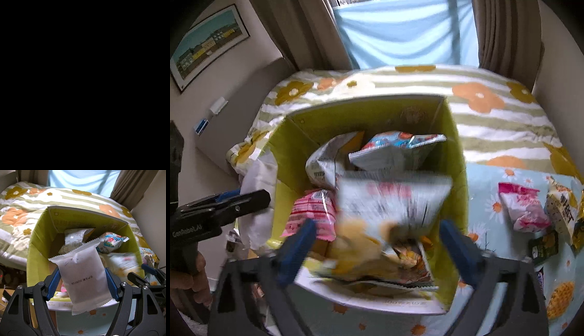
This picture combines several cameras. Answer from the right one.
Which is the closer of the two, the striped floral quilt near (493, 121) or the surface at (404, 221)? The surface at (404, 221) is the nearer one.
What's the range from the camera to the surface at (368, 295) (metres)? I'd estimate 0.119 m.
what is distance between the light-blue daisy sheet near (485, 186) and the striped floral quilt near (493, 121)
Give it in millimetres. approx 493 mm
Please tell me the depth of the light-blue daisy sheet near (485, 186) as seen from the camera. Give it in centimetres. Around 23.8 cm.
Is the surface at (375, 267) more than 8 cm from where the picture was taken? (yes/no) Yes.
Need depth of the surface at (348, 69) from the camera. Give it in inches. Somewhere near 46.4 in.
